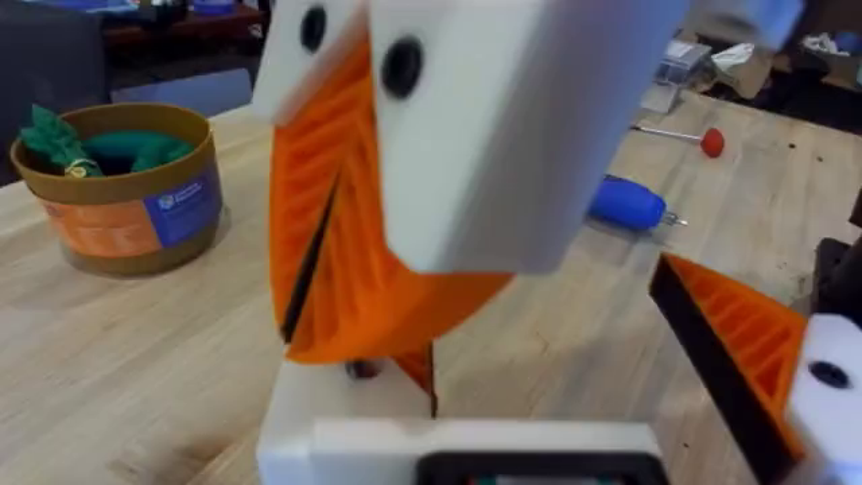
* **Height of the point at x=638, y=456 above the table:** 20.9 centimetres
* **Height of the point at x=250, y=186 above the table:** 0.0 centimetres
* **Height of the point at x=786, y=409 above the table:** 17.9 centimetres
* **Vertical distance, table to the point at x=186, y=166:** 9.1 centimetres
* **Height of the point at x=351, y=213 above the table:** 23.0 centimetres
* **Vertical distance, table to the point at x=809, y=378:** 18.0 centimetres
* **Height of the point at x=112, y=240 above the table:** 4.4 centimetres
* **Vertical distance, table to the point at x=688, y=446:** 0.0 centimetres
